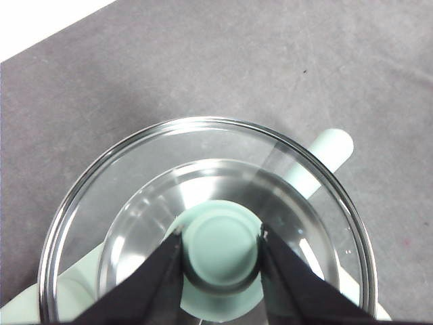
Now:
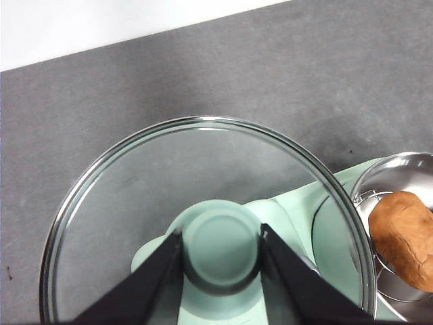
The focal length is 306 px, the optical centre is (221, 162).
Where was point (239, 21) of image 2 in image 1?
[28, 56]
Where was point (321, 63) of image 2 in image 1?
[134, 75]
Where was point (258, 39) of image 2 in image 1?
[55, 69]
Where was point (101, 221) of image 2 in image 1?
out of view
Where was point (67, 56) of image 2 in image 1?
out of view
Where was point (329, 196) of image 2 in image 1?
moved
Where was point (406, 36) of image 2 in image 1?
[224, 16]
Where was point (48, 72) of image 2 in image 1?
out of view
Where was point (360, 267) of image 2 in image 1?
moved
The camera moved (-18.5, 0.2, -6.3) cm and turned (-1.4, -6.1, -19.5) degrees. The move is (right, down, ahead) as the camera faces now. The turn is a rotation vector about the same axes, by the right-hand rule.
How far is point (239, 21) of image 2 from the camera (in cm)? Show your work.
Same point in image 1: (28, 56)
Lens distortion: small
Without the rotation = (28, 56) rotated by (1.4, 6.1, 19.5) degrees = (113, 3)
Shift in x = 113 − 239 = -126 px
Pixels from centre = 113 − 221 = -108 px
Depth = (focal length × move right − pixels from centre × move ahead) / shift = (306 × (-18.5) − (-108) × (-6.3)) / (-126) = (-5661 − 680.4) / (-126) = -6341.4 / (-126) = 50.3 cm
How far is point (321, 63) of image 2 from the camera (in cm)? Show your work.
Same point in image 1: (134, 75)
Lens distortion: small
Without the rotation = (134, 75) rotated by (1.4, 6.1, 19.5) degrees = (202, 50)
Shift in x = 202 − 321 = -119 px
Pixels from centre = 202 − 221 = -19 px
Depth = (focal length × move right − pixels from centre × move ahead) / shift = (306 × (-18.5) − (-19) × (-6.3)) / (-119) = (-5661 − 119.7) / (-119) = -5780.7 / (-119) = 48.6 cm
